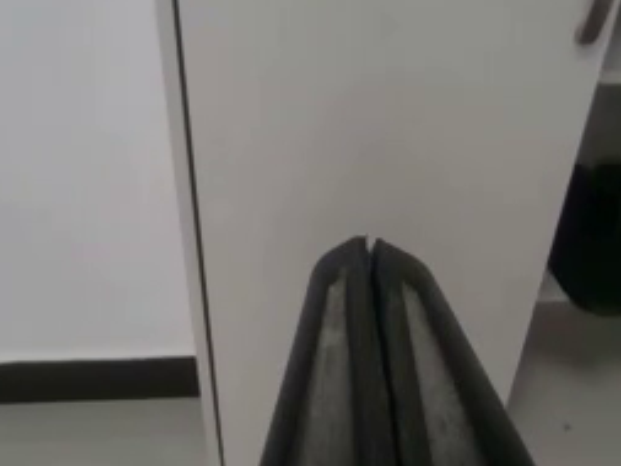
- When you look at this picture and think about how far things are from the camera, which would you say is nearer, the spot at <23, 111> or the spot at <236, 104>?
- The spot at <236, 104>, I think.
- Which is closest to the camera between the spot at <204, 381> and the spot at <541, 111>?
- The closer one is the spot at <541, 111>.
- Could you estimate how far the spot at <413, 145> is from the camera? Use centimeters.
- The camera is 50.2 centimetres from the spot at <413, 145>.
